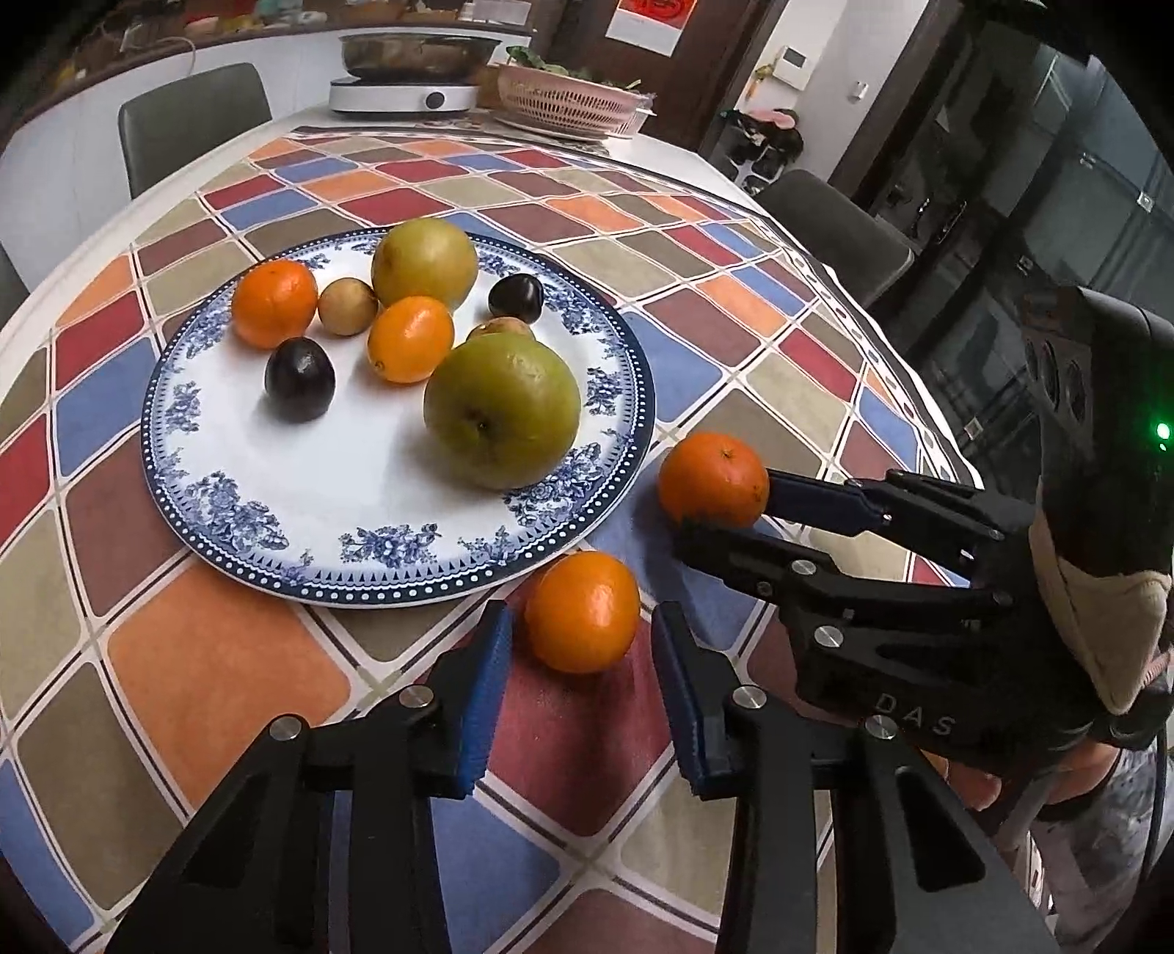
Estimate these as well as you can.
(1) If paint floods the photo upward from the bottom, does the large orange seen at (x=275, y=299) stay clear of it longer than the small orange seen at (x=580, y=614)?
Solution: yes
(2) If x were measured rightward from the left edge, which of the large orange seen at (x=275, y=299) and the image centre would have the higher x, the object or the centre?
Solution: the centre
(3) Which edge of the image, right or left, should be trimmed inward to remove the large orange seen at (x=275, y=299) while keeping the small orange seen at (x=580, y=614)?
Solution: left
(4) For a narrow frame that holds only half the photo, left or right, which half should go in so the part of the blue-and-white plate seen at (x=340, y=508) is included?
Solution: left
